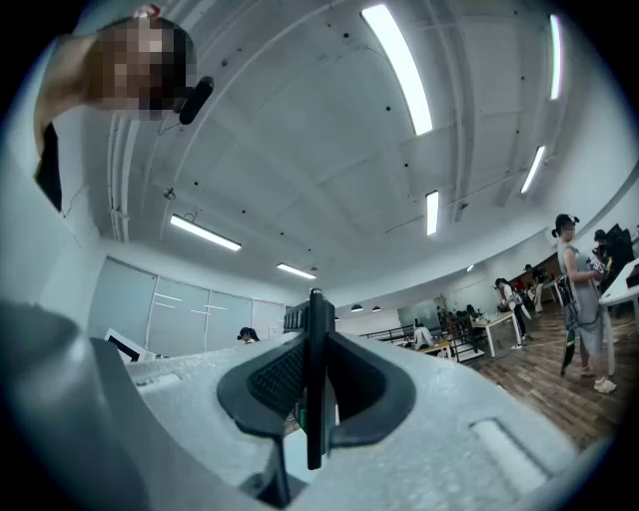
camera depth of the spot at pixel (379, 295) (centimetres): 394
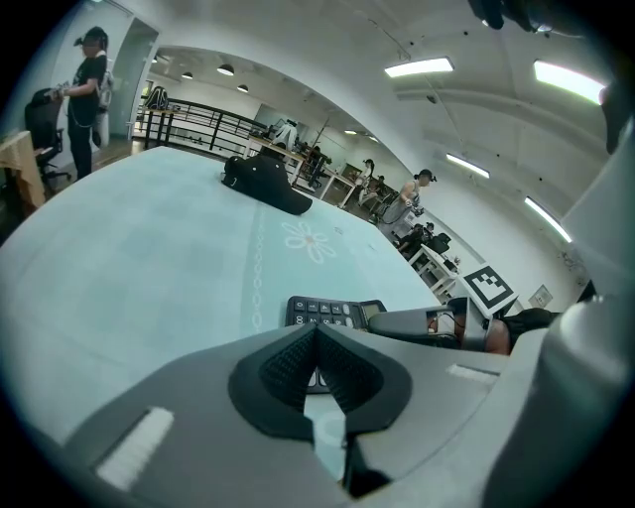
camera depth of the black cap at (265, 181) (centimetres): 38
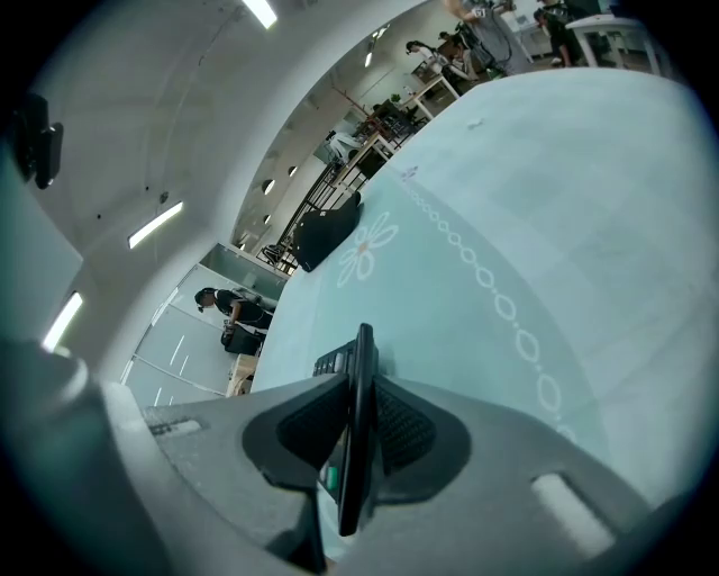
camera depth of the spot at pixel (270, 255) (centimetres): 309
